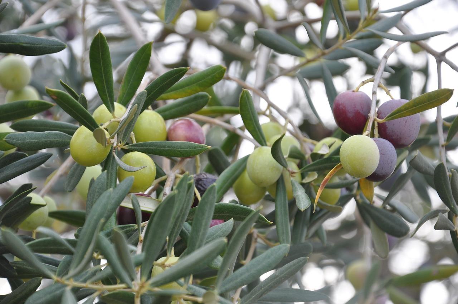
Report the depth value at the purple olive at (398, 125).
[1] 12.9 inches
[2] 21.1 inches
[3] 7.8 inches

1

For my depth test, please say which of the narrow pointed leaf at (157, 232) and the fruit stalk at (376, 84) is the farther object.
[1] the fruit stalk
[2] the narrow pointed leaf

1

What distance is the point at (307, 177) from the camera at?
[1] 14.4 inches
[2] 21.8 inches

1

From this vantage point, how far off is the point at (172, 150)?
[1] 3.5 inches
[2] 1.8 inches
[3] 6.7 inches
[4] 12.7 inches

4

